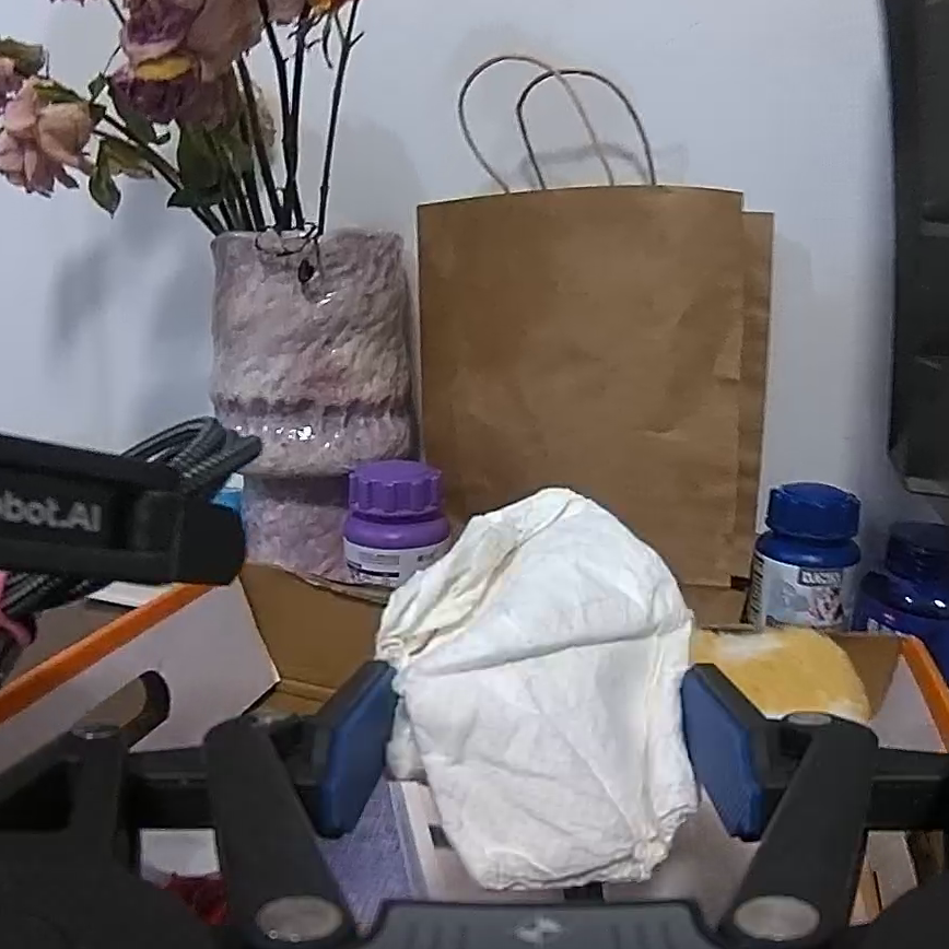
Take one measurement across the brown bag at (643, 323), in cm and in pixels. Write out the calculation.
Real size ≈ 21.1 cm
Edge pixels: (420, 305), (767, 333)
Size in the image = √((767 − 420)² + (333 − 305)²) = 348 px
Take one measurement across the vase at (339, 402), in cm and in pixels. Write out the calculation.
Real size ≈ 12.5 cm
Edge pixels: (214, 406), (413, 401)
Size in the image = √((413 − 214)² + (406 − 401)²) = 199 px
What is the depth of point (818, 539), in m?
0.43
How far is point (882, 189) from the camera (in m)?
0.43
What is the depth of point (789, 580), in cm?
43.4
